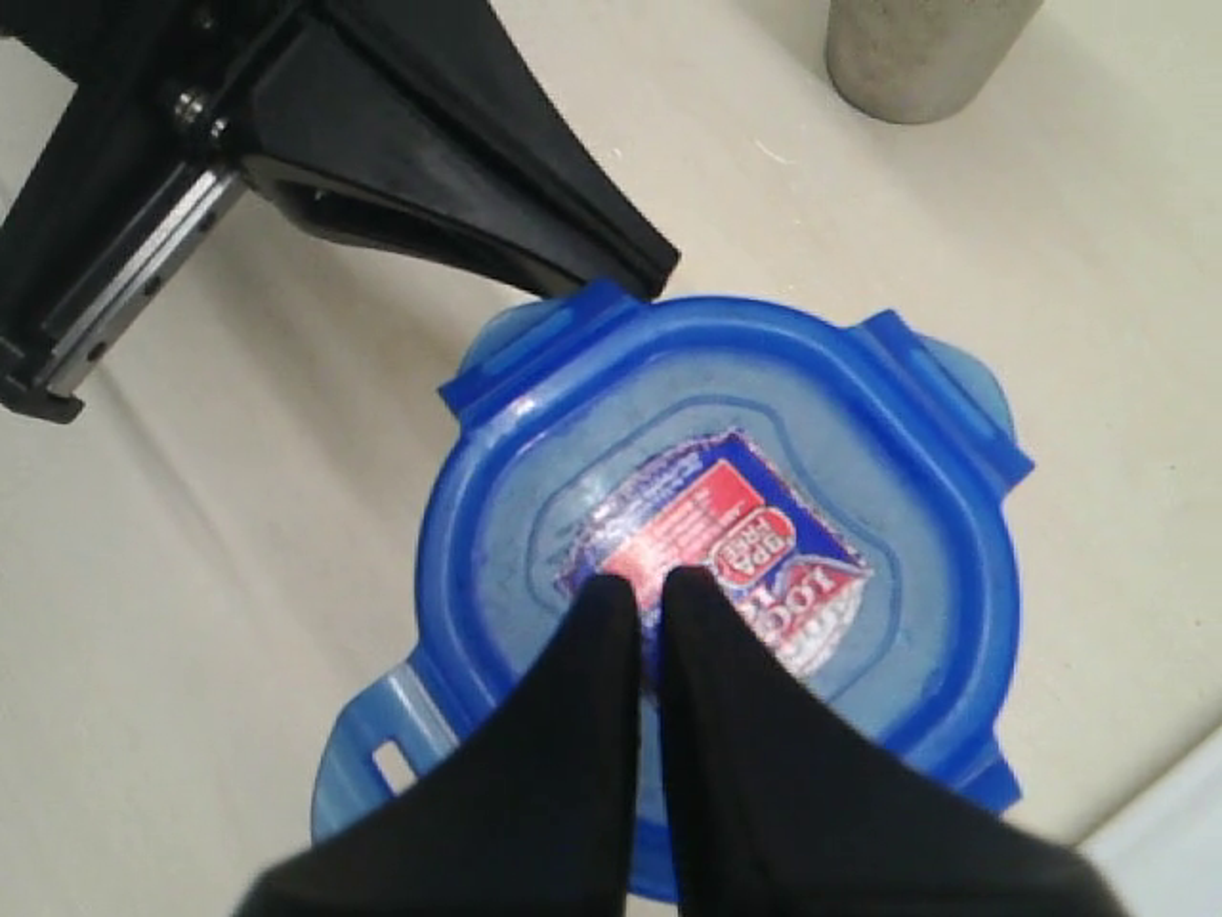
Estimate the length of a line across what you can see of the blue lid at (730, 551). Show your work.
True size ≈ 8.6 cm
Endpoints: (416, 566), (1011, 539)
Apparent size = √((1011 − 416)² + (566 − 539)²) = 596 px
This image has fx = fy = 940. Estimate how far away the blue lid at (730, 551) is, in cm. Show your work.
Depth = focal length × true size / apparent size = 940 × 8.6 / 596 = 13.6 cm
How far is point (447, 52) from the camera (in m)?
0.147
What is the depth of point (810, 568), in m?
0.134
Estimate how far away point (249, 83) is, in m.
0.146
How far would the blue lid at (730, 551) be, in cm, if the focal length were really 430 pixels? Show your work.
Depth = focal length × true size / apparent size = 430 × 8.6 / 596 = 6.2 cm
